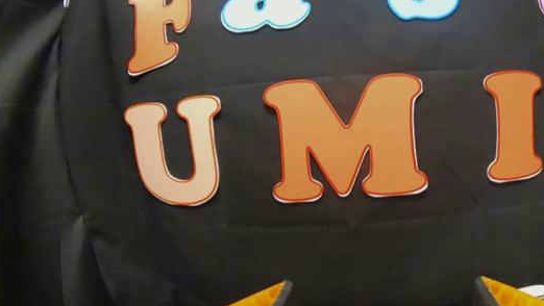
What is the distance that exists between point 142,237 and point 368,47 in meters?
0.842

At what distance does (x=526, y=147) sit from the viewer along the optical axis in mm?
623

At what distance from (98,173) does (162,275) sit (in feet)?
1.247

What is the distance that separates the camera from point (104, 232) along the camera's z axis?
947 mm

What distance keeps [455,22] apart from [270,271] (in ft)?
2.713

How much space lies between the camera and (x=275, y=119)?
2.511 feet

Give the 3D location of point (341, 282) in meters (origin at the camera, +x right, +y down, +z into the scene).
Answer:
(0.145, 0.354, 0.746)

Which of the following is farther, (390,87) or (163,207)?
(163,207)

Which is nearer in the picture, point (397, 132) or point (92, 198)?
point (397, 132)

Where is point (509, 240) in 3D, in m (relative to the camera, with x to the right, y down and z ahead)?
(0.542, 0.252, 0.640)

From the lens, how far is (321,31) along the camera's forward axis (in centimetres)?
74.3

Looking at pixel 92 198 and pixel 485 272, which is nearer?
pixel 485 272

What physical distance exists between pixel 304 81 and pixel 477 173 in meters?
0.458

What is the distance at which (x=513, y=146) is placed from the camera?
0.632m

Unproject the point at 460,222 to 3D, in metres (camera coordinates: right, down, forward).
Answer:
(0.413, 0.186, 0.670)

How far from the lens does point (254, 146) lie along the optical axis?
780 mm

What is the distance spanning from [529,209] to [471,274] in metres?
0.232

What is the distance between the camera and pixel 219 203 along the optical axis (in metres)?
0.820

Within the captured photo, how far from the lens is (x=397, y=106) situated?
692 millimetres

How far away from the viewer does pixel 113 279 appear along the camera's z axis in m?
0.954

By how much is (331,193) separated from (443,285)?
1.235 feet
